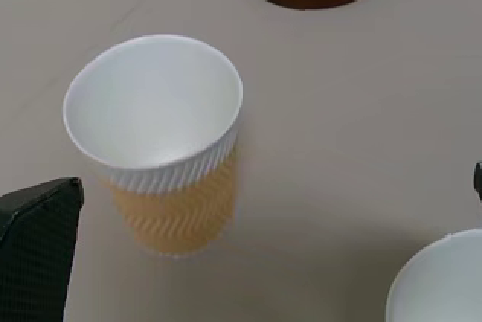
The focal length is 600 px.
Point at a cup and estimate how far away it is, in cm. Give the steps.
Position in the image: (151, 110)
Edges: (115, 46), (230, 219)
Apparent span = sqrt((230 - 115)^2 + (219 - 46)^2) = 208 px
Physical span: about 9.2 cm
Distance from the camera = focal length * physical span / apparent span = 600 * 9.2 / 208 = 26.5 cm
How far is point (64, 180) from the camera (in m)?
0.100
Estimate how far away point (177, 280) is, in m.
0.276
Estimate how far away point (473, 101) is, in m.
0.320
